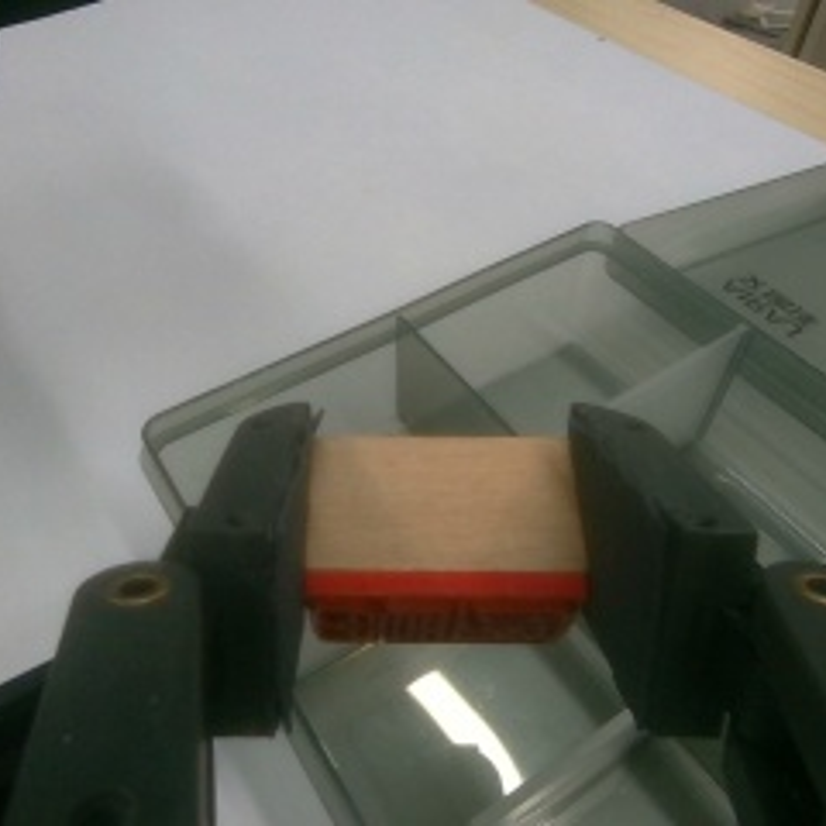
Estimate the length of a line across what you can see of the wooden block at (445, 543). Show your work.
Actual span ≈ 2.2 cm
Edge pixels: (445, 438), (445, 638)
Span in the image = 638 − 438 = 200 px
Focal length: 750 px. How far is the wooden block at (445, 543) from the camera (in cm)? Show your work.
Distance from the camera = focal length × actual span ÷ span in the image = 750 × 2.2 ÷ 200 = 8.3 cm
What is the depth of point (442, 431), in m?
0.180
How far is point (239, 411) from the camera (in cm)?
16.6
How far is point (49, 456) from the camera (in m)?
0.205
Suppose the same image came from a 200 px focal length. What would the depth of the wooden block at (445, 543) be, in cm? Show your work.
Distance from the camera = focal length × actual span ÷ span in the image = 200 × 2.2 ÷ 200 = 2.2 cm
